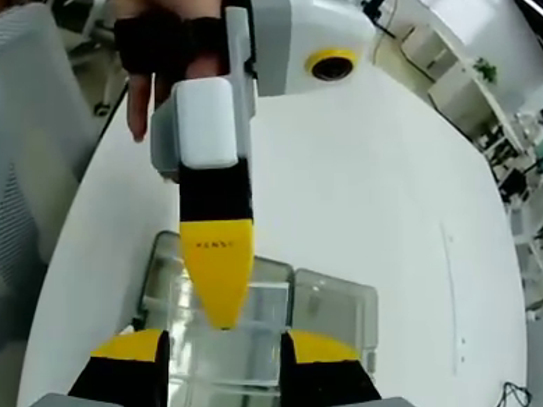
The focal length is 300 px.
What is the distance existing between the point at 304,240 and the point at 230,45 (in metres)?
0.25

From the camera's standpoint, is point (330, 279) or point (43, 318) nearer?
point (43, 318)

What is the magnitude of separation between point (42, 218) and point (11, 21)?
0.18 metres

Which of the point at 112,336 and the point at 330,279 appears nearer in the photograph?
the point at 112,336

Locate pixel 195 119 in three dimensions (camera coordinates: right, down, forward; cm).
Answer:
(-2.6, -2.9, 9.6)

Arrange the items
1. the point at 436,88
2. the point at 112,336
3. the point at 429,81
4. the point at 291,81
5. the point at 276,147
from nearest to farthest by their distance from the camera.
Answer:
1. the point at 291,81
2. the point at 112,336
3. the point at 276,147
4. the point at 436,88
5. the point at 429,81

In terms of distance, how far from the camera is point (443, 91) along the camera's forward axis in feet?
10.09

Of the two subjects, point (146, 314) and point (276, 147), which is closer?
point (146, 314)

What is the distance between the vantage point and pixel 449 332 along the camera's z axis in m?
0.39

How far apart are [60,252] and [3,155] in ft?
0.31

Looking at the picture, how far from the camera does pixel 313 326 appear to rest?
0.822 feet

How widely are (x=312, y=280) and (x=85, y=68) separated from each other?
129.1 centimetres

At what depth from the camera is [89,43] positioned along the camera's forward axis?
91.1 cm

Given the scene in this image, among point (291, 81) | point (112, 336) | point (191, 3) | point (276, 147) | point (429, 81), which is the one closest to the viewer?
point (191, 3)

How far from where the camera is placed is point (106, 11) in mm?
731

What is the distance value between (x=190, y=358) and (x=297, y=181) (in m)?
0.23

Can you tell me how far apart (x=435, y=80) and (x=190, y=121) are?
16.608 ft

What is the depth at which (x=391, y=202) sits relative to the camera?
17.42 inches

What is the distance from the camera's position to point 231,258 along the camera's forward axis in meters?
0.11

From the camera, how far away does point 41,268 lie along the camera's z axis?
21.8cm

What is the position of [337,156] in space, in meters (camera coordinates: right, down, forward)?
(0.098, -0.068, 0.424)

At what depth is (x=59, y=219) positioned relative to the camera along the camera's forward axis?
0.752 feet

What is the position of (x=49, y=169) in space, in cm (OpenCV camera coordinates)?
(-19.5, -3.1, 20.7)
